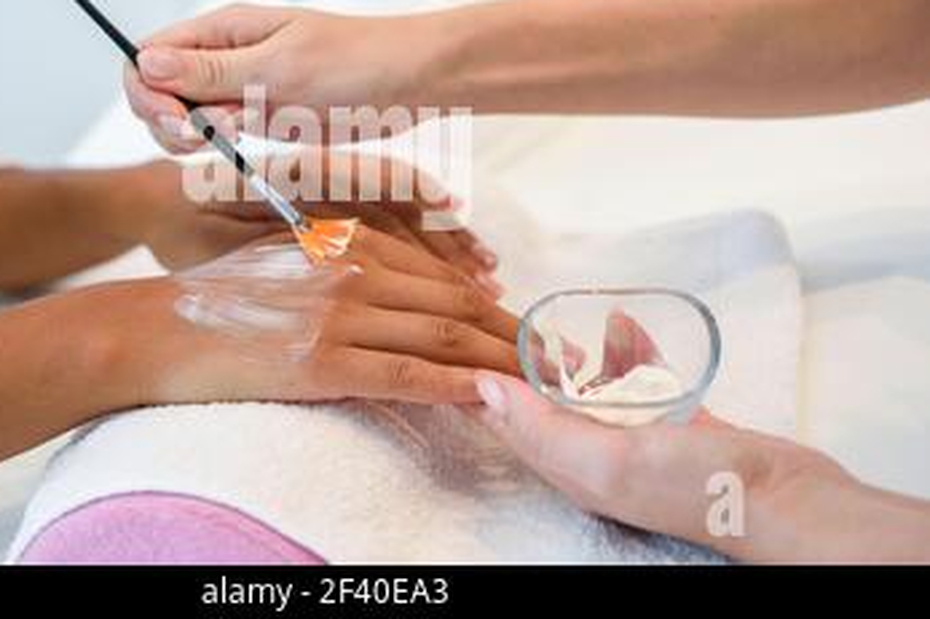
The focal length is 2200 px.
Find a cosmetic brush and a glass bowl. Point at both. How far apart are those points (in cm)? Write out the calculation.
Cosmetic brush: pixel (221, 143), depth ≈ 79.8 cm
Glass bowl: pixel (623, 355), depth ≈ 74.2 cm
Difference in the image plane ≈ 15.6 cm
Depth difference = 79.8 - 74.2 = 5.6 cm
Total distance = √(difference in the image plane² + depth difference²) = √(15.6² + 5.6²) = 16.6 cm
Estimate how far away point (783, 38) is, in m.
0.827
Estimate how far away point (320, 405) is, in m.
0.730
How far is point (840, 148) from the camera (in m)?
0.951
